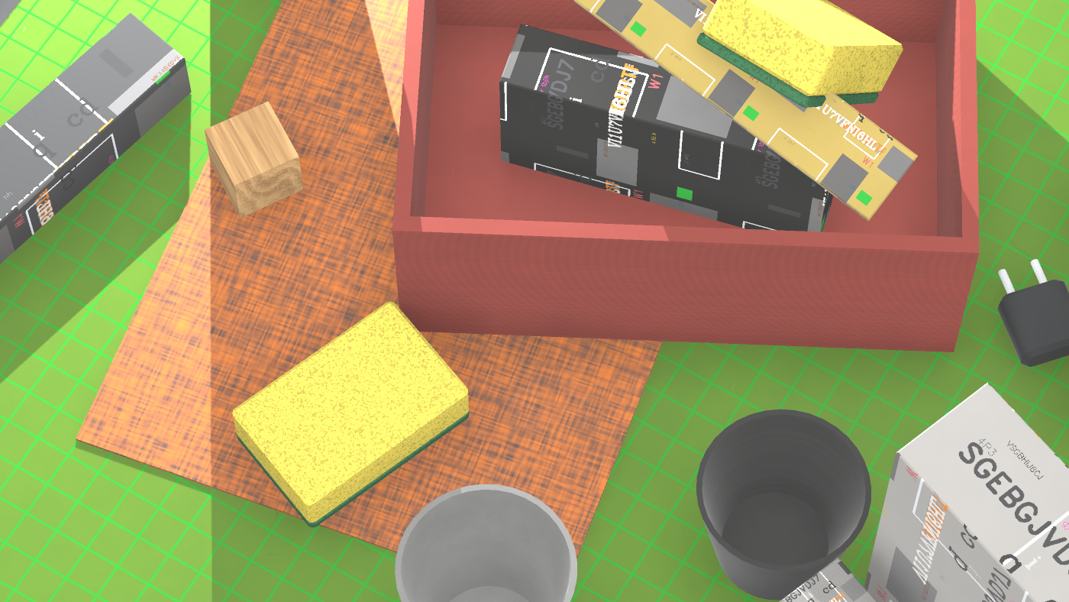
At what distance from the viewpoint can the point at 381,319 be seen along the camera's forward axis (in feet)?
5.939

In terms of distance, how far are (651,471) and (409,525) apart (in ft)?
0.584

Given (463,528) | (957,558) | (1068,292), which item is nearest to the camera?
(957,558)

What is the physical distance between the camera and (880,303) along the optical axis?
1.788m

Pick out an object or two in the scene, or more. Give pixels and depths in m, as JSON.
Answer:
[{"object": "charger", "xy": [1036, 318], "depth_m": 1.828}, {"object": "cube", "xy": [254, 159], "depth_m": 1.847}]

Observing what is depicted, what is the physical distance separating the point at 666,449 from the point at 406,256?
0.589 feet

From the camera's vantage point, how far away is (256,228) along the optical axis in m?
1.872

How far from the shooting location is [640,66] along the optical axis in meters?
1.810

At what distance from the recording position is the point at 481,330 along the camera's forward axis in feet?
6.036

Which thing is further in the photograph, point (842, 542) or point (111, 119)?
point (111, 119)

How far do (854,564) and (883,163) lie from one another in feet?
0.705

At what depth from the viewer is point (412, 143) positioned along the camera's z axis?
175.9cm

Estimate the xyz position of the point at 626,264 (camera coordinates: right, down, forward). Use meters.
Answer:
(0.048, -0.019, 1.760)

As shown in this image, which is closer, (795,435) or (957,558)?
(957,558)

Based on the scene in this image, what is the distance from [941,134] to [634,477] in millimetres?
259

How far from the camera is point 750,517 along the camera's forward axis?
1794 mm

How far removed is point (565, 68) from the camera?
180.9cm

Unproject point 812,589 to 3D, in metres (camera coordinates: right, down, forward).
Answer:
(0.139, 0.144, 1.699)
